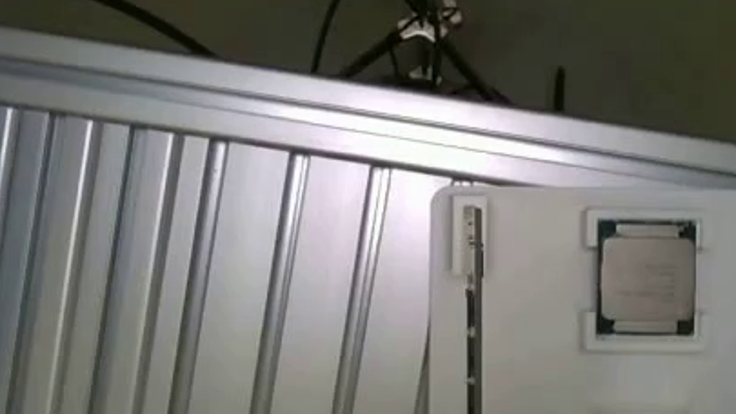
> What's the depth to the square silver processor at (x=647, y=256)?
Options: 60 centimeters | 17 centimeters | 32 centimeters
32 centimeters
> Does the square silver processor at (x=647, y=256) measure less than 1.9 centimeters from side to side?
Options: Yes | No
No
